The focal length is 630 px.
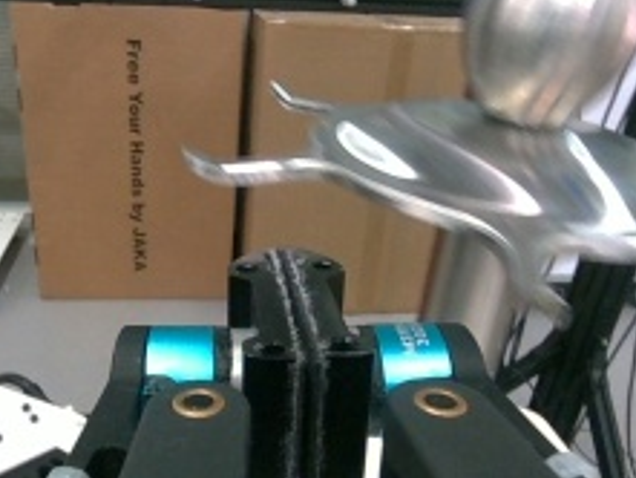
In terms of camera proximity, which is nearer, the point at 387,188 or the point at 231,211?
the point at 387,188

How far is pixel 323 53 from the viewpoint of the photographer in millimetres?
1726

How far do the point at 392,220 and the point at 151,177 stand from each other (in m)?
0.748

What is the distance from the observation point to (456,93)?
185.9 centimetres

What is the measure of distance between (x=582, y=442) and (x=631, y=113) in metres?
0.777

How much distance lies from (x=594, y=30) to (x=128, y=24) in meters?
1.699

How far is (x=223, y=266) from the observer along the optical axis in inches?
78.71

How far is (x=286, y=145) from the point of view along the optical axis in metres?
1.813

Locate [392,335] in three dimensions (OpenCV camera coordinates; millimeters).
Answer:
(10, 14, 91)

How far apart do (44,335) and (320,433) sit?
185.6cm

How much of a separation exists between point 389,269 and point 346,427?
6.551 ft

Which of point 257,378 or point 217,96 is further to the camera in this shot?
point 217,96

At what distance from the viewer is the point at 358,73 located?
1.769 meters

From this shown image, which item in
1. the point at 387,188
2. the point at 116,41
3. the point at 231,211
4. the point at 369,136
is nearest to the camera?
the point at 387,188

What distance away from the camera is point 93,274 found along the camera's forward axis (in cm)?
191.3

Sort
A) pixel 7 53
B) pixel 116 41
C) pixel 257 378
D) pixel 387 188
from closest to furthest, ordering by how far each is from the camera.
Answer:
pixel 257 378 → pixel 387 188 → pixel 116 41 → pixel 7 53

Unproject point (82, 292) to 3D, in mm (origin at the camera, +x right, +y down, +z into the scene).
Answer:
(-760, 169, 1926)

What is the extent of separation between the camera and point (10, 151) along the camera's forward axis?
2.443 meters

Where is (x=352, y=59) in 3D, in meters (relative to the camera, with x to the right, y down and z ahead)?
(0.084, -0.482, 1.751)

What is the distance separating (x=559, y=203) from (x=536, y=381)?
59.83 inches

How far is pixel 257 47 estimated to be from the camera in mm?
1751

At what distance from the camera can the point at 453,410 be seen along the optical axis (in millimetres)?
71

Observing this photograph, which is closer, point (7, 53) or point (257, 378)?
point (257, 378)
